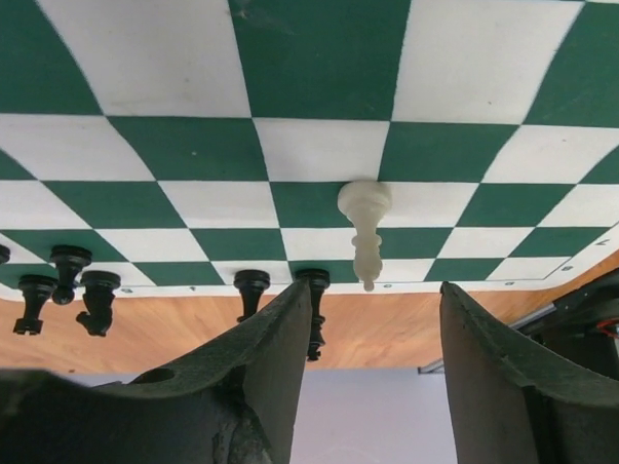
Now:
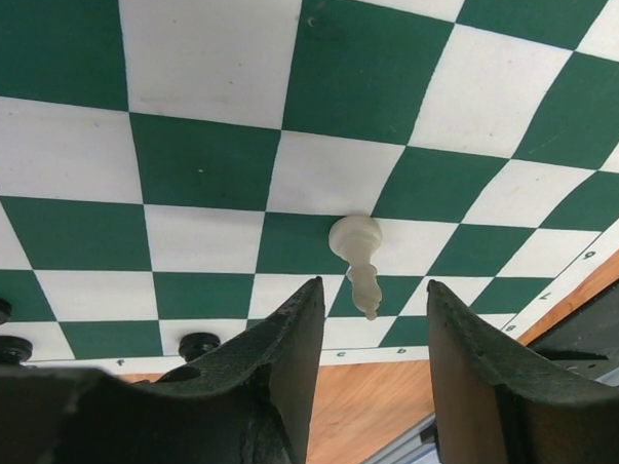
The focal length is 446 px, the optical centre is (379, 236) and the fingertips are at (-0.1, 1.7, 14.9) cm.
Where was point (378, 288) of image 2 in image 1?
[376, 258]
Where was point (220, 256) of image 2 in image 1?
[242, 215]
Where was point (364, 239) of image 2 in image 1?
[371, 206]
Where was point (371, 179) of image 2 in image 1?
[365, 150]
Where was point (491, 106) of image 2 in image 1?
[483, 73]
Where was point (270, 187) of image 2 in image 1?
[265, 162]
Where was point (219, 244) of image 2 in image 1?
[237, 207]
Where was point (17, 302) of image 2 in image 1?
[94, 249]
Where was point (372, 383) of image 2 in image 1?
[429, 305]
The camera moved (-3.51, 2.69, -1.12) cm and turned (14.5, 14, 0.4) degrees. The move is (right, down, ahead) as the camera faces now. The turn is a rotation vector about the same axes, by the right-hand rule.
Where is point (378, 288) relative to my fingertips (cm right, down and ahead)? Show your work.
In image 1: (376, 258)
Lens distortion: small
With the camera's turn undone = (376, 258) rotated by (-14.5, -14, -0.4) degrees = (262, 379)
Parallax in x = 262 - 378 = -116 px
Pixels from centre = 262 - 379 = -117 px
Depth = (focal length * move right - pixels from centre * move ahead) / parallax = (446 * (-3.51) - (-117) * (-1.12)) / (-116) = (-1565.46 - 131.04) / (-116) = -1696.5 / (-116) = 14.6 cm
Right of the camera = (x - centre x) * depth / focal length = (378 - 379) * 14.6 / 446 = 0.0 cm
Down from the camera = (y - centre y) * depth / focal length = (288 - 236) * 14.6 / 446 = 1.7 cm
Offset = (right, down, depth) - fingertips = (0.0, 1.7, 14.6) - (-0.1, 1.7, 14.9) = (0.1, 0.0, -0.3) cm
Is that point where the fingertips would close? yes
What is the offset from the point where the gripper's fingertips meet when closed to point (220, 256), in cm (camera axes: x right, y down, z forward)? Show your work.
In image 1: (242, 215)
Lens distortion: small
With the camera's turn undone = (242, 215) rotated by (-14.5, -14, -0.4) degrees = (105, 336)
Parallax in x = 105 - 220 = -115 px
Pixels from centre = 105 - 379 = -274 px
Depth = (focal length * move right - pixels from centre * move ahead) / parallax = (446 * (-3.51) - (-274) * (-1.12)) / (-115) = (-1565.46 - 306.88) / (-115) = -1872.34 / (-115) = 16.3 cm
Right of the camera = (x - centre x) * depth / focal length = (220 - 379) * 16.3 / 446 = -5.8 cm
Down from the camera = (y - centre y) * depth / focal length = (256 - 236) * 16.3 / 446 = 0.7 cm
Offset = (right, down, depth) - fingertips = (-5.8, 0.7, 16.3) - (-0.1, 1.7, 14.9) = (-5.7, -1.0, 1.4) cm
Is that point where the fingertips would close? no
